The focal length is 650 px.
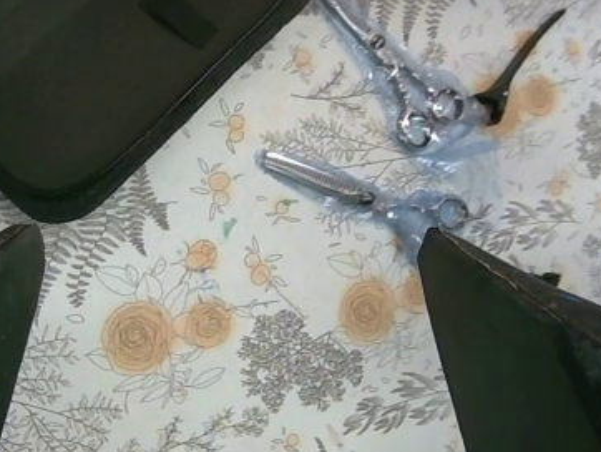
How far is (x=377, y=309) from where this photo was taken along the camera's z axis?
428 millimetres

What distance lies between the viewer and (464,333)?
12.9 cm

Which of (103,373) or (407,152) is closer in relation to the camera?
(103,373)

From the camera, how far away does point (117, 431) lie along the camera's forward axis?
0.357 meters

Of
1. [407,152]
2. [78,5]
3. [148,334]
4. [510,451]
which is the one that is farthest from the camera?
[407,152]

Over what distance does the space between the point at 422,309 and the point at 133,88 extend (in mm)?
239

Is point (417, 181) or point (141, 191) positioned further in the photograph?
point (417, 181)

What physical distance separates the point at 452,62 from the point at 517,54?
2.23 inches

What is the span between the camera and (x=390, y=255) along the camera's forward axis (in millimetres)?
431

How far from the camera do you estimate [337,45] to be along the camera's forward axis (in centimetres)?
40.9

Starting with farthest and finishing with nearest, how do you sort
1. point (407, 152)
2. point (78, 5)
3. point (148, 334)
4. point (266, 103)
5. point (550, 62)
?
point (550, 62) > point (407, 152) > point (266, 103) > point (148, 334) > point (78, 5)

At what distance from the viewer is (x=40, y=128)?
310 mm

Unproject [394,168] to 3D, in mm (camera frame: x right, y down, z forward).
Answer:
(60, -38, 430)

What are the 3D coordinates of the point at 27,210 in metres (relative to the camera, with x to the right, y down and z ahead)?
(-0.129, -0.007, 0.299)

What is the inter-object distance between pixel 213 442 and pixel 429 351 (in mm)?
155

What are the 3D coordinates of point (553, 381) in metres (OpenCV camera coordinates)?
(0.034, 0.021, 0.095)

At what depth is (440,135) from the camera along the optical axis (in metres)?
0.440

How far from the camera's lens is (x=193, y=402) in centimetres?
37.6

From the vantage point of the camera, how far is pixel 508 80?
0.456m

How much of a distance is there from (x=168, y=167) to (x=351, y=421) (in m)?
0.196

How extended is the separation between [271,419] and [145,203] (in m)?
0.149

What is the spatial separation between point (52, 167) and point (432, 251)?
21.7 cm

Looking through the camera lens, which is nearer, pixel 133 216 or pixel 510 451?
pixel 510 451
